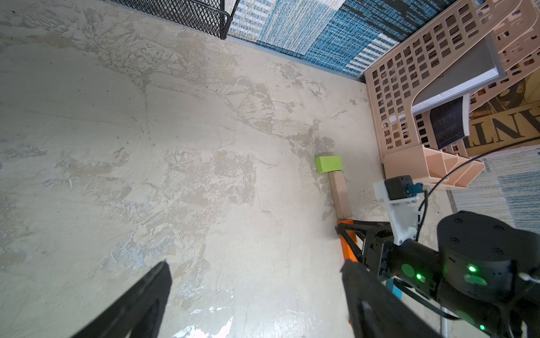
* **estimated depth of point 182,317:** 23.3 centimetres
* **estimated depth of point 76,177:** 22.1 centimetres
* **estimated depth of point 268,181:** 33.0 centimetres
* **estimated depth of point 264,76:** 38.6 centimetres
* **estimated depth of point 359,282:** 8.5 centimetres
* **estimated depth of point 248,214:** 30.0 centimetres
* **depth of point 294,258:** 31.6 centimetres
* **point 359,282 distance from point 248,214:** 22.7 centimetres
